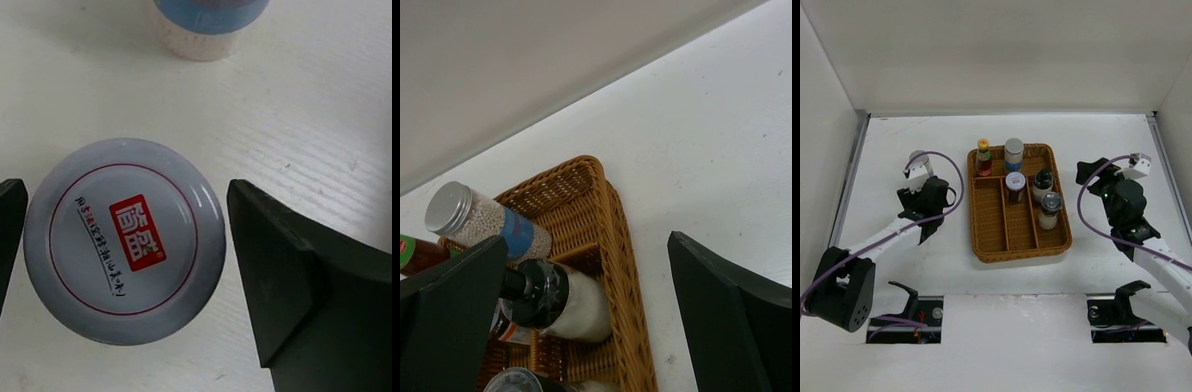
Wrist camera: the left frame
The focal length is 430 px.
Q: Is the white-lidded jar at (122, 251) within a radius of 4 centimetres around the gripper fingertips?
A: yes
